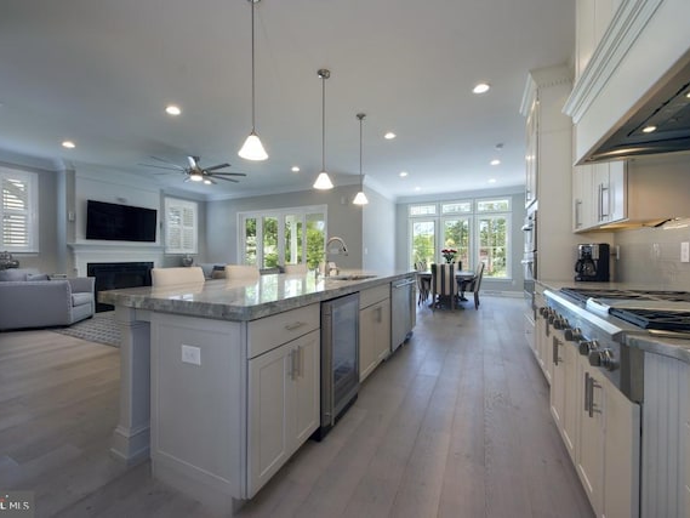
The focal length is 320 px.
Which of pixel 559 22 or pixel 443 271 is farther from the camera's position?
pixel 443 271

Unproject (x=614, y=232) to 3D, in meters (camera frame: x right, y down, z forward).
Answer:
(2.17, -0.22, 2.60)

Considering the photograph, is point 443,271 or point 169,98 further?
point 443,271

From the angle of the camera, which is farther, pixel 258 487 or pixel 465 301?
pixel 465 301

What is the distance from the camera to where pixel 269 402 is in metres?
1.38

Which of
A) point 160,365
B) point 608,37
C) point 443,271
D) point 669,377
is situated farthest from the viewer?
point 443,271

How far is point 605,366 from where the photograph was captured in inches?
40.7

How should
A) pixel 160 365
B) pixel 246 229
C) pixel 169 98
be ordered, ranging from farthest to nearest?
pixel 246 229 > pixel 169 98 > pixel 160 365

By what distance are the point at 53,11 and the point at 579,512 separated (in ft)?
13.9

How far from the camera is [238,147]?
5132 mm

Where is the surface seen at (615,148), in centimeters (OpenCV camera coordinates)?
(130, -53, 155)

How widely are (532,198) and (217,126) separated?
3954mm

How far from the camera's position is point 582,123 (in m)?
1.59

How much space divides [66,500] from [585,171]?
12.3 ft

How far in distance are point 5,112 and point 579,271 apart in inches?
254

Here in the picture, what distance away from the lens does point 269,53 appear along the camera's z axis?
2.69 metres

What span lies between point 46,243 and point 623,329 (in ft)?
27.0

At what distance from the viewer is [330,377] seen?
183cm

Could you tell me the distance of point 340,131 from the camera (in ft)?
14.6

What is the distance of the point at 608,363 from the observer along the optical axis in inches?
40.1

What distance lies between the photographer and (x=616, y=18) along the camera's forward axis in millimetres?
1096

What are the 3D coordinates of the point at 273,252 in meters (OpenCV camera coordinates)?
(-1.90, -0.16, 8.25)

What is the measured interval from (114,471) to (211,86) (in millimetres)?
3291
